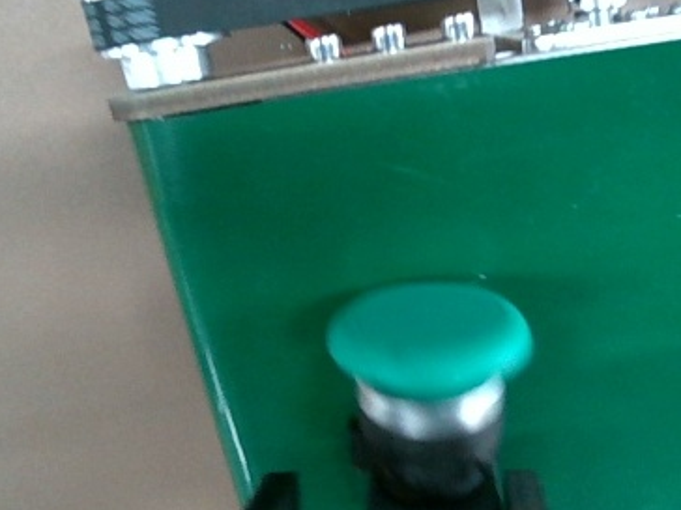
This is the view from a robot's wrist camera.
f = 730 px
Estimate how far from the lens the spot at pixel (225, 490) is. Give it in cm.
26.5 centimeters
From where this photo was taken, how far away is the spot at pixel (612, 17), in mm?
167 millimeters
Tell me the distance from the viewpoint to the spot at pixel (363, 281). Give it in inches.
6.4 inches
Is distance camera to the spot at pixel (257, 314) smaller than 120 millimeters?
no
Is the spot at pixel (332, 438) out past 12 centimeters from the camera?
yes
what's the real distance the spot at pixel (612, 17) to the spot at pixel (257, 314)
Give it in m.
0.110 meters
